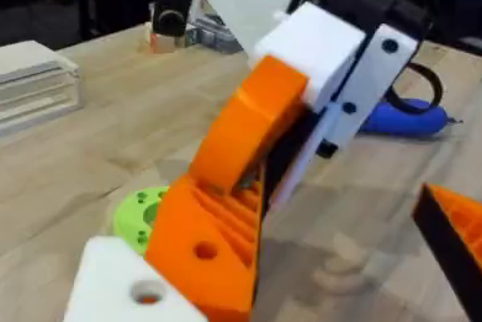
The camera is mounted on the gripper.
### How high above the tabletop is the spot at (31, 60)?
5.4 centimetres.

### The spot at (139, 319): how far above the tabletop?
21.7 centimetres.

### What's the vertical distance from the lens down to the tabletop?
28.5 centimetres.

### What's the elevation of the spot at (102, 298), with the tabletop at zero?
21.6 centimetres.

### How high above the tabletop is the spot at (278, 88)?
21.6 centimetres.

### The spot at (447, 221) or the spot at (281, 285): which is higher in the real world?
The spot at (447, 221).

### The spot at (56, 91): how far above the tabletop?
2.2 centimetres.

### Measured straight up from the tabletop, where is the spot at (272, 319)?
0.0 centimetres.

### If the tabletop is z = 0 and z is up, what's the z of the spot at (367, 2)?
23.1 centimetres.

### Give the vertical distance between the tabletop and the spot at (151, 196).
2.0 centimetres.

